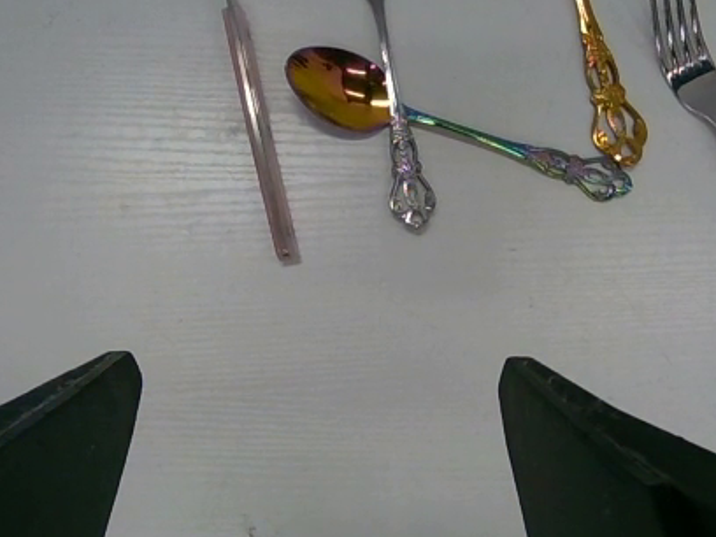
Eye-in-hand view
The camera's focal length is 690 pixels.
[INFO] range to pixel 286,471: 29.7 cm
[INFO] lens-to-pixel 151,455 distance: 29.4 cm
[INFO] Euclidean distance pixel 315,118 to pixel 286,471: 15.8 cm
